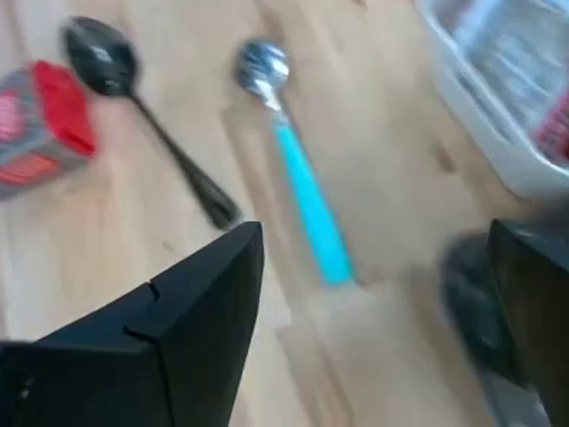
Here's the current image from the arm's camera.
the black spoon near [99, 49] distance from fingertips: 0.31 m.
